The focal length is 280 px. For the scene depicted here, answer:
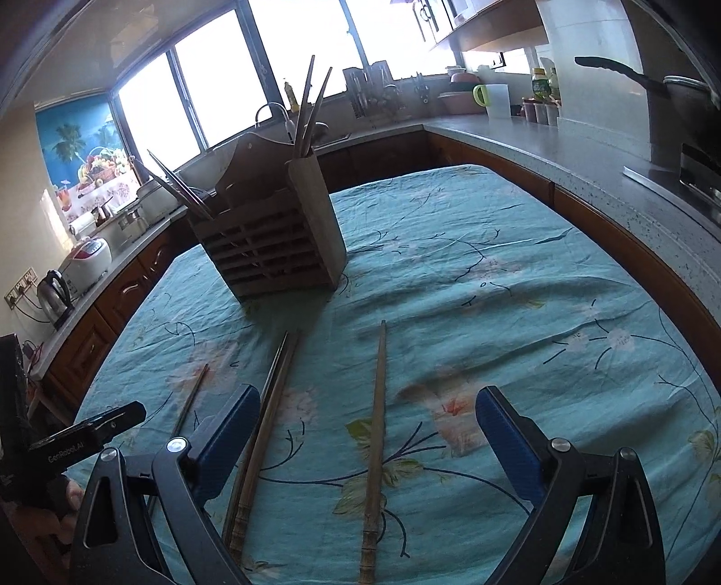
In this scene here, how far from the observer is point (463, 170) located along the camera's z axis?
48.3cm

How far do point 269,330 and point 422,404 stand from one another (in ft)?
0.560

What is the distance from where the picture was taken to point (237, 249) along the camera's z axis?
275 millimetres

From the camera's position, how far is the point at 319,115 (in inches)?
54.55

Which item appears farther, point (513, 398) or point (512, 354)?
point (512, 354)

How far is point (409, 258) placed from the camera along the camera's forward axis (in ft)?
0.963

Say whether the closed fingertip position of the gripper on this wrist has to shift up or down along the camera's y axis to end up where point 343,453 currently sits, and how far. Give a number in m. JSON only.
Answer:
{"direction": "down", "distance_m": 0.052}

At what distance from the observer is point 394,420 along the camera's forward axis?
0.538 ft

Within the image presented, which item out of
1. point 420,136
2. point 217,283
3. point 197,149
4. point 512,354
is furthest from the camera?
point 197,149

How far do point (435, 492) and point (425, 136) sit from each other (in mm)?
1288

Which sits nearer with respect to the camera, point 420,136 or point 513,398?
point 513,398

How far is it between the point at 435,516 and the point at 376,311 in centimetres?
17.3

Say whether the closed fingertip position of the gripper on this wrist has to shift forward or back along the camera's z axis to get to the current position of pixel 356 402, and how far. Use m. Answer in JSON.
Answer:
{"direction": "forward", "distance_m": 0.052}

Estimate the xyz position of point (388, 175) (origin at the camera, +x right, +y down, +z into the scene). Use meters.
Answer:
(0.104, -0.618, 1.177)

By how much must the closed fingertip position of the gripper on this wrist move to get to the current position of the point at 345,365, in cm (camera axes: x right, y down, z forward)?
(-1.7, 0.7, 7.9)

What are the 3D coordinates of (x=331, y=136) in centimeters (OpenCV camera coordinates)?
(-20.7, -104.4, 143.4)

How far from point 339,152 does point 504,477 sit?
128.5cm

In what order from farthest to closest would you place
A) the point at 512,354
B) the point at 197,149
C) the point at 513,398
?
the point at 197,149, the point at 512,354, the point at 513,398

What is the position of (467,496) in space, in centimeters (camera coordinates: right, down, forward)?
(5.3, 9.8, 11.4)

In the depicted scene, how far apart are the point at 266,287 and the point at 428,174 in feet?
1.297

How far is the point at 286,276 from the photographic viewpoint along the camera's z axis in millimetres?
291

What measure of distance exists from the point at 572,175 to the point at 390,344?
329 millimetres

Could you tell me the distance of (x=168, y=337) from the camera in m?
0.322

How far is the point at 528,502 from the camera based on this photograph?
98 mm

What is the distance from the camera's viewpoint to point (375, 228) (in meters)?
0.374

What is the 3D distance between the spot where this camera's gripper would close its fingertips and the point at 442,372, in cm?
7.1

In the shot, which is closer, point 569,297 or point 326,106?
point 569,297
